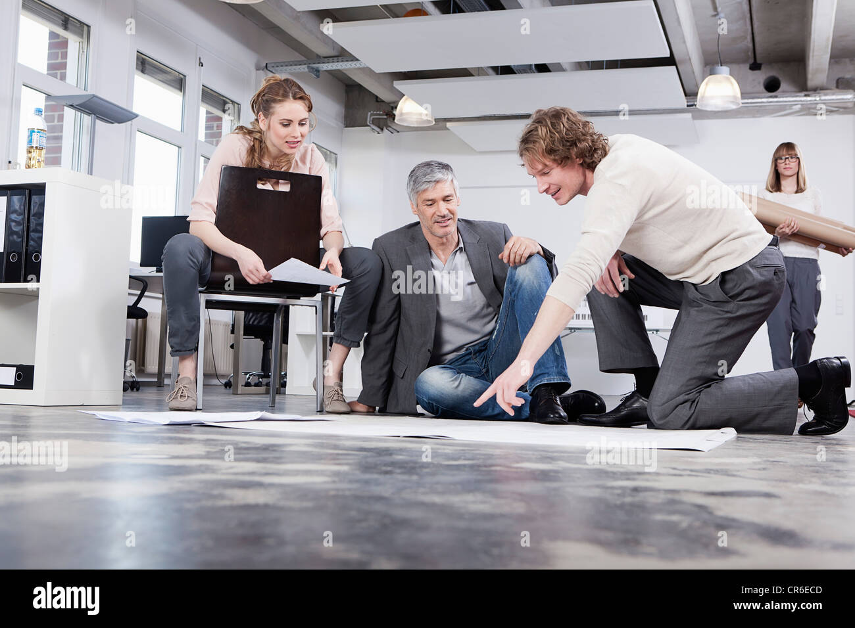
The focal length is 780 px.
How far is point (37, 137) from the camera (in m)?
2.867
